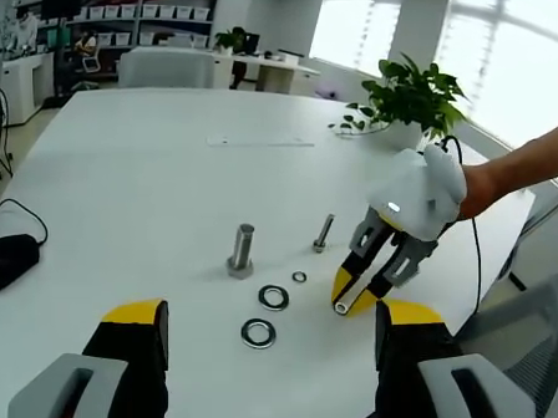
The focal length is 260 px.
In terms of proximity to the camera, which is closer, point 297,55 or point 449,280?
point 449,280

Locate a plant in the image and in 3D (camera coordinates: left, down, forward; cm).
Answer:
(409,97), at (-47.9, -39.3, 81.5)

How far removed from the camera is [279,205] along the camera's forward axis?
17.70 inches

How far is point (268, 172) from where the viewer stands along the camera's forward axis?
1.765ft

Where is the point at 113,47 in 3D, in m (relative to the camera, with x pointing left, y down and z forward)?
(2.736, -2.637, 3.141)

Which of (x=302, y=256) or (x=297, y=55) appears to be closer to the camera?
(x=302, y=256)

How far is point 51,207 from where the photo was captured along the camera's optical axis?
0.299m

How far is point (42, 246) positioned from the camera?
0.798 ft

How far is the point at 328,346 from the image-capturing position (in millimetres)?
256

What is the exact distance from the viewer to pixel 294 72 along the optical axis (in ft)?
9.873

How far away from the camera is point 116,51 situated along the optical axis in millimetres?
3199

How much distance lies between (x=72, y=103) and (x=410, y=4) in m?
3.264

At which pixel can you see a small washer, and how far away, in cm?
[300, 278], 33.1 cm

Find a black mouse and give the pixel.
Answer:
[5, 263]

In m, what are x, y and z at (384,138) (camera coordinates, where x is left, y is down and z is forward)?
(-0.428, -0.277, 0.980)

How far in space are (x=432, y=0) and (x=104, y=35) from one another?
187.27 inches

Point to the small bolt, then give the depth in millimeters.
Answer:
(324, 232), 362 millimeters

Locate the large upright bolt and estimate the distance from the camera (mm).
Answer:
(241, 250), 291 mm

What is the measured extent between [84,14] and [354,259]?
506.7cm

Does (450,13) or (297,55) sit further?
(297,55)

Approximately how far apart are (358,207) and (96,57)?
457.3cm

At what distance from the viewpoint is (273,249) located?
0.362m
